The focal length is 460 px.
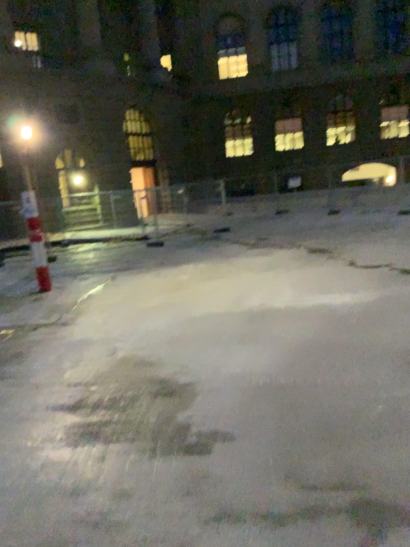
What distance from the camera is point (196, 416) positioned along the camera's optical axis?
3348mm

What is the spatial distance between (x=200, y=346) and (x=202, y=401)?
1.26 meters

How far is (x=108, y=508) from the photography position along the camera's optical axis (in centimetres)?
244

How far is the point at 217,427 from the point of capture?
3.16 metres

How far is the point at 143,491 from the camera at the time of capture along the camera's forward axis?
256 centimetres

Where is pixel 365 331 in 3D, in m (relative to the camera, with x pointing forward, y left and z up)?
(4.77, -1.69, -0.67)

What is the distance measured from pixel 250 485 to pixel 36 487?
49.5 inches

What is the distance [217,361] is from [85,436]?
1.52 m

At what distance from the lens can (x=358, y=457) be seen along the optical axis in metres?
2.66

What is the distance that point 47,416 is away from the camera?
11.8ft

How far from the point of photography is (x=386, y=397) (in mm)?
3338

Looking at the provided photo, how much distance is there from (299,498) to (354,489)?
0.98 ft

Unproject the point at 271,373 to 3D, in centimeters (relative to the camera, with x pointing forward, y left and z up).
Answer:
(396, -58, -92)

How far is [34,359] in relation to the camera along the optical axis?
486 centimetres

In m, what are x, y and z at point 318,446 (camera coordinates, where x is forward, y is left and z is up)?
(2.81, -0.71, -1.11)

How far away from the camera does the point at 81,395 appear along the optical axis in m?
3.91
